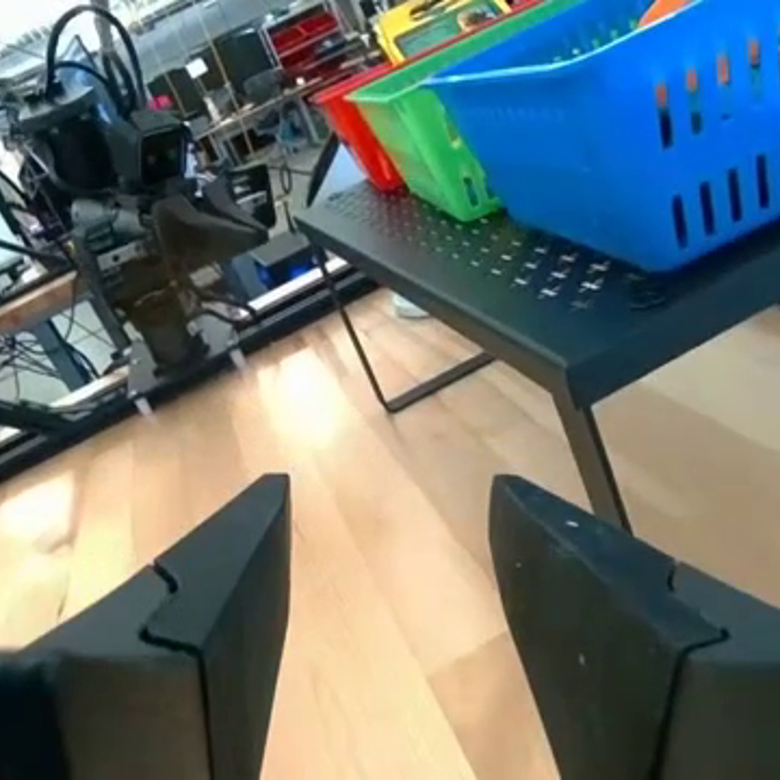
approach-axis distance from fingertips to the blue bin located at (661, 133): 6.5 cm
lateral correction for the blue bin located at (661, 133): right
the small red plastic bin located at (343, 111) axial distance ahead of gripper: 28.2 cm
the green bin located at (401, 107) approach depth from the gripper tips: 17.4 cm
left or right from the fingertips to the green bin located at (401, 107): right
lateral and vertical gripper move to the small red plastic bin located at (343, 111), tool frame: left 0.6 cm; up 6.1 cm
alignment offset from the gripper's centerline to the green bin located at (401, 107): right 1.4 cm; up 6.1 cm
